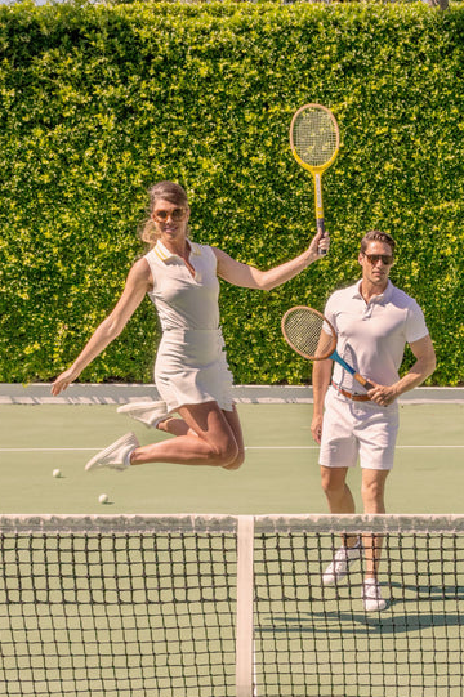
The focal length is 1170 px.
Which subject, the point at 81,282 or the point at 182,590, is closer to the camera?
the point at 182,590

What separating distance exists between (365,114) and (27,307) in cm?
468

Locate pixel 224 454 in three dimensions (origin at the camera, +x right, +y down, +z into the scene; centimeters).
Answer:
(-4, 53, 588)

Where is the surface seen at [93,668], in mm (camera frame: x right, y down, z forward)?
(-597, 1378, 5049)

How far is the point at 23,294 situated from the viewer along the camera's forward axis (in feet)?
46.6

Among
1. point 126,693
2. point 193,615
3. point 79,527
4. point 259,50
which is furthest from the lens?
point 259,50

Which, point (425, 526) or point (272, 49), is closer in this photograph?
point (425, 526)

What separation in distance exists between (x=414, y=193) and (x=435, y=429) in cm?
342

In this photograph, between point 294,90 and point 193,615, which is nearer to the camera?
point 193,615

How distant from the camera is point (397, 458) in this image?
1039 cm

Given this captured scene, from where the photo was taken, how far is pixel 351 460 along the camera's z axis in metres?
6.05

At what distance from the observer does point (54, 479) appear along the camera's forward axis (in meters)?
9.38

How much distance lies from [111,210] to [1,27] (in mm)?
2483

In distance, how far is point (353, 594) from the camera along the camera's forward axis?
20.3 feet

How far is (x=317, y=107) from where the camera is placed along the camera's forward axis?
752cm

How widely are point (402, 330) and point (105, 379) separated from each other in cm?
879

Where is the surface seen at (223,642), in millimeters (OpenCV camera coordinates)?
(-38, 1345, 5348)

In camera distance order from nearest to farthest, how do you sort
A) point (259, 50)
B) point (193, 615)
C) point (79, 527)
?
point (79, 527) < point (193, 615) < point (259, 50)

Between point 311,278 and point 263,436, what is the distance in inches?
120

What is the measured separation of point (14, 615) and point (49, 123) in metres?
9.32

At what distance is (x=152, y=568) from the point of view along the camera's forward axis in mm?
6767

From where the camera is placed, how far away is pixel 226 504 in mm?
8413

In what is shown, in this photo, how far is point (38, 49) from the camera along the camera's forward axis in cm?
1405
